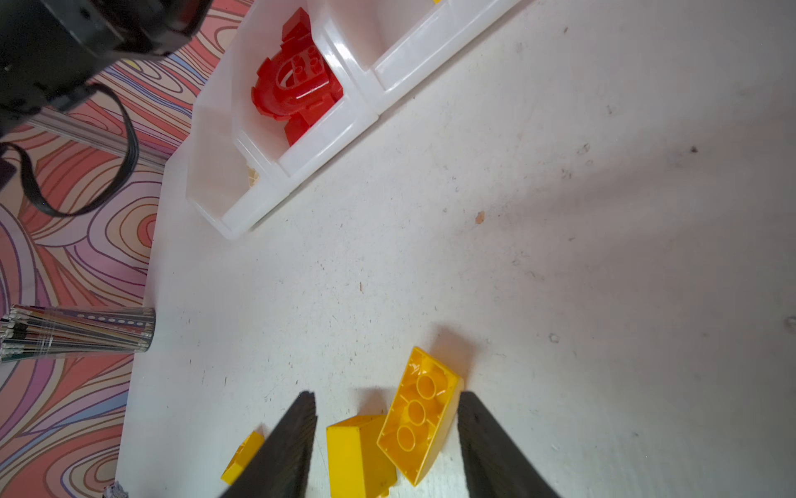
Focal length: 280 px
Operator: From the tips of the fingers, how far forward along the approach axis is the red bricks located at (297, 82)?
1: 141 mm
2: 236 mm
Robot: 2
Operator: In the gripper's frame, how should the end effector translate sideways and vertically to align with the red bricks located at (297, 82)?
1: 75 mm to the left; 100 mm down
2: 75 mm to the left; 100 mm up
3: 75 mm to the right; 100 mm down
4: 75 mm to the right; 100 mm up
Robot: 2
